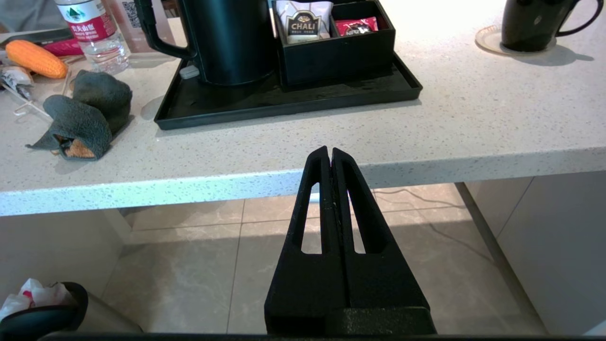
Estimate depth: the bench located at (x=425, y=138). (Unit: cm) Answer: 37.1 cm
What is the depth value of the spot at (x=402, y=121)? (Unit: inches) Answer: 15.7 in
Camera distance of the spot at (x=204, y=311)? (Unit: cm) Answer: 115.2 cm
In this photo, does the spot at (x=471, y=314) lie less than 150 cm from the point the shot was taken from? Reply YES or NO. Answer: YES
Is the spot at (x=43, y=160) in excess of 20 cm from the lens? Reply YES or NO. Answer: YES
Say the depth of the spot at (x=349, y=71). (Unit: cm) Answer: 48.1 cm
